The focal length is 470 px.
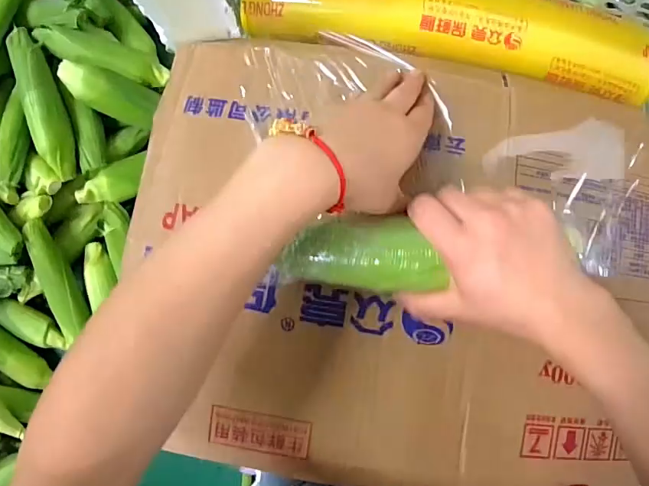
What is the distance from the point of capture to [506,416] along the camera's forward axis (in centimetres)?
32.5

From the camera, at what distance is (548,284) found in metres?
0.261

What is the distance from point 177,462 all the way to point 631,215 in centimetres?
65.4

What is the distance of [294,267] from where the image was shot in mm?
313

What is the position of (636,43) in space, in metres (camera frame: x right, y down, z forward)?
(0.295, -0.205, 0.359)

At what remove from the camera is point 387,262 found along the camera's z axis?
0.973ft

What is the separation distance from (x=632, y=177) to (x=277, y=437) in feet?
1.211

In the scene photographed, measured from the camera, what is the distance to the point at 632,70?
365 millimetres

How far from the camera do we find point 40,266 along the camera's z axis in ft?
1.851

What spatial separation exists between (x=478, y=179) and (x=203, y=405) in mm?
277

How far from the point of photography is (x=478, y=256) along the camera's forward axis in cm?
27.3

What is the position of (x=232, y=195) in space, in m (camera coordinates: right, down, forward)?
(-0.047, -0.024, 0.238)

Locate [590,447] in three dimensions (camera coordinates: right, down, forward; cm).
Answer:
(21.2, 16.8, 31.3)

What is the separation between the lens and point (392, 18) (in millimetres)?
393

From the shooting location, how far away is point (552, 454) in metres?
0.315
